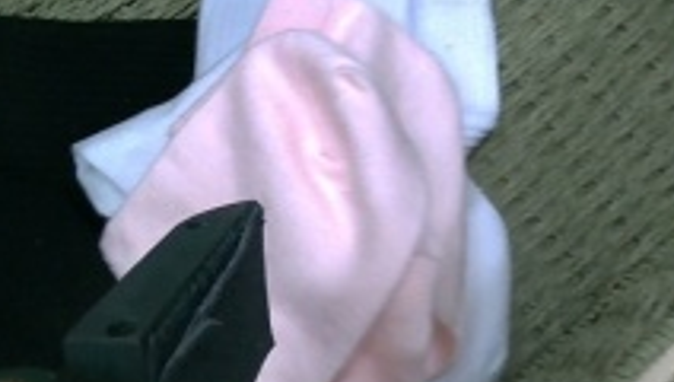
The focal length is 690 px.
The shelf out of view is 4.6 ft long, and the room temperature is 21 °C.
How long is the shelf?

4.6 ft

pixel [494, 81] further from lens than pixel [151, 240]

yes

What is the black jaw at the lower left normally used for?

Gripping and picking things up

Is pixel [84, 342] less than 10 cm out from the lens?

yes

Could you figure out which of pixel [662, 97] and the point near [344, 214] is farther away?

Pixel [662, 97] is further away.

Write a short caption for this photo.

Gripper over a pile of soft fabric

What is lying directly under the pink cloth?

Light blue cloth

Estimate the camera's range to pixel [243, 233].

Estimated at 9.4 cm.

